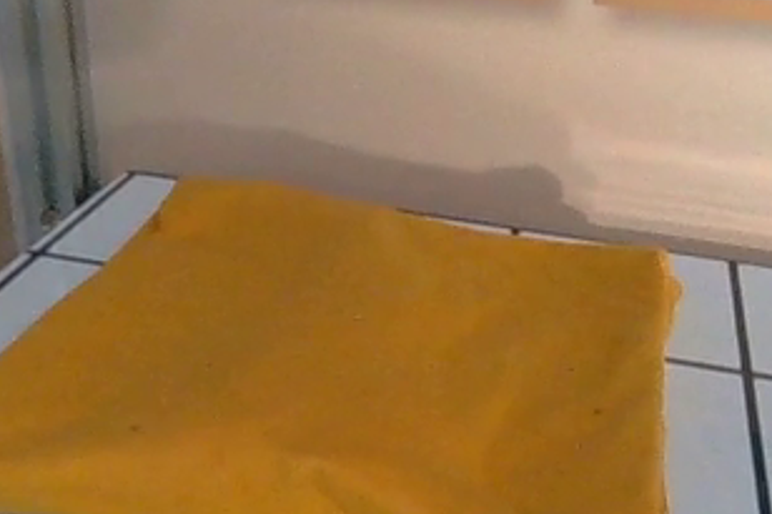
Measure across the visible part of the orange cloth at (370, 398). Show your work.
True size ≈ 20.1 cm
Edge pixels: (22, 338), (661, 449)
Size in the image = sqrt((661 - 22)^2 + (449 - 338)^2) = 649 px
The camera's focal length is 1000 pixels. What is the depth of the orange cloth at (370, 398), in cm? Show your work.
Depth = focal length * true size / size in the image = 1000 * 20.1 / 649 = 31.0 cm
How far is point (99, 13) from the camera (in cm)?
49.9
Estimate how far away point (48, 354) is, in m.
0.314
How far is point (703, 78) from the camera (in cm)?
43.9
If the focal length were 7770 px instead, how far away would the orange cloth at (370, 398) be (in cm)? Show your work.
Depth = focal length * true size / size in the image = 7770 * 20.1 / 649 = 240.6 cm
